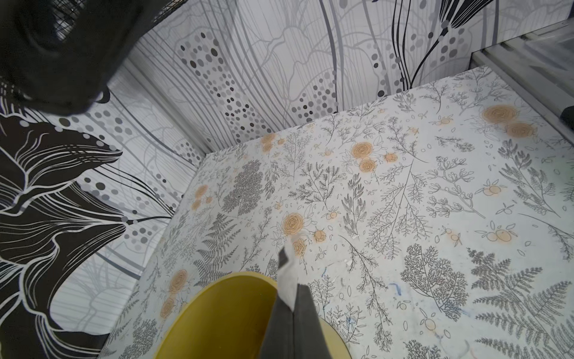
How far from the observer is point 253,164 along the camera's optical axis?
500mm

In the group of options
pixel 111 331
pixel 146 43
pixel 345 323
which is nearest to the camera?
pixel 345 323

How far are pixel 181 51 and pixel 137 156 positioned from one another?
0.26 meters

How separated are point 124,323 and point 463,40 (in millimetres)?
823

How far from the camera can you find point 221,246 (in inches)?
14.94

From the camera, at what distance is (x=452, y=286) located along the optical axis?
0.702ft

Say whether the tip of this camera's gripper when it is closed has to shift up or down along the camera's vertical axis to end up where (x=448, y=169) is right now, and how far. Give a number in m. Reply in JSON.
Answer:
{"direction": "up", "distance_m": 0.066}

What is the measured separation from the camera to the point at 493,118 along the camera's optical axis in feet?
1.03

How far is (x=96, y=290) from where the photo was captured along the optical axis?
15.23 inches

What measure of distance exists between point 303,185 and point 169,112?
456mm

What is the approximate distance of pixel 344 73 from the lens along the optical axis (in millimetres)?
475

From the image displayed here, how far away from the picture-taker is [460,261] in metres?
0.22

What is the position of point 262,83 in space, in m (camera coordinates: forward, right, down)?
(0.513, -0.070, -0.231)

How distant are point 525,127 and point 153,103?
760mm

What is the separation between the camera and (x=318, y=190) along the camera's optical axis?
1.204 ft

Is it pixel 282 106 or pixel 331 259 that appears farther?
pixel 282 106

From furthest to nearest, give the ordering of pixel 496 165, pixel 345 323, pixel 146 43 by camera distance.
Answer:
pixel 146 43, pixel 496 165, pixel 345 323

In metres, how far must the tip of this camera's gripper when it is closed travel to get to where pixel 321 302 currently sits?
0.19

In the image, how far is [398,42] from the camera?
0.42 meters

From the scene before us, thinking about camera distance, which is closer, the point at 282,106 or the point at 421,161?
the point at 421,161

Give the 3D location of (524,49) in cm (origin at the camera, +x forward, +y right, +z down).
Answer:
(37.0, 42.9, -22.6)

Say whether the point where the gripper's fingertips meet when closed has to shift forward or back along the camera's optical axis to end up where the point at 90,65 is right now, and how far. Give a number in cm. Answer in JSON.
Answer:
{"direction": "back", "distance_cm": 4.5}

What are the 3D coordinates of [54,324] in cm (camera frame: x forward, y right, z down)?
(33.4, -39.1, 22.2)

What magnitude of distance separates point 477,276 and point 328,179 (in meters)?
0.23

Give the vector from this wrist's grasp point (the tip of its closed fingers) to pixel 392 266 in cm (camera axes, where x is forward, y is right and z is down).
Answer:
(15.2, 12.5, 4.8)

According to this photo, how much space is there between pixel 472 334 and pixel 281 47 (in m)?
0.52
